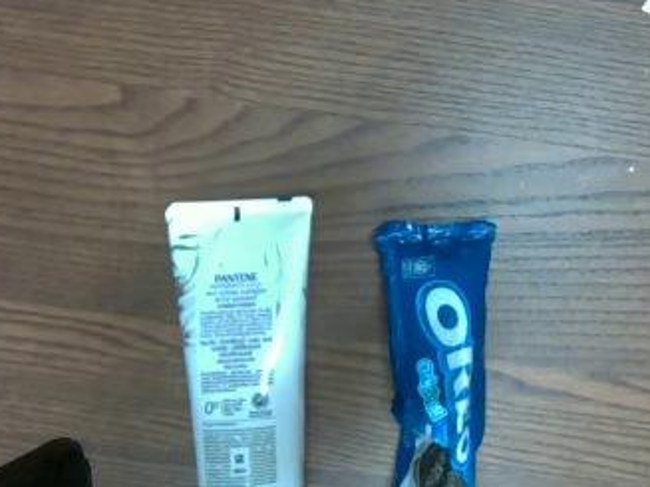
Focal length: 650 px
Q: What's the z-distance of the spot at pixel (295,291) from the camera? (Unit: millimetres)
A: 346 millimetres
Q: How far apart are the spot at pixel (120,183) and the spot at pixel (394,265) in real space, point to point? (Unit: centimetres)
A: 15.6 centimetres
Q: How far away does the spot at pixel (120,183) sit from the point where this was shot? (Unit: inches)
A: 14.5 inches
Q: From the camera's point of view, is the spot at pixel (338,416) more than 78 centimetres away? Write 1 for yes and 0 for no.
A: 0
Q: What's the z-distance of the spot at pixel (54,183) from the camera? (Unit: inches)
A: 14.7 inches
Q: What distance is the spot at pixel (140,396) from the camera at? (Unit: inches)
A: 14.7 inches
